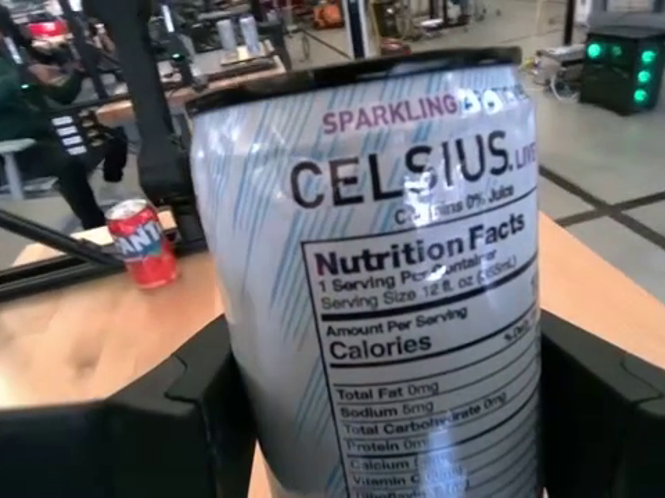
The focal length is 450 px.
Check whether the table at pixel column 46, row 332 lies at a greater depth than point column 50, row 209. No
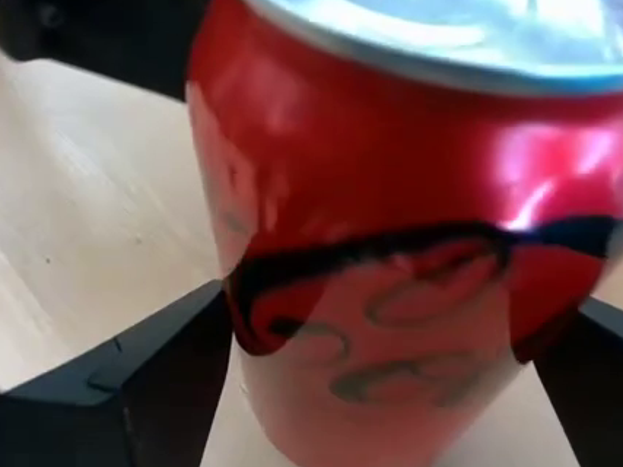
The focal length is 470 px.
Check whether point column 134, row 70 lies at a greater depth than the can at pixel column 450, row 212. Yes
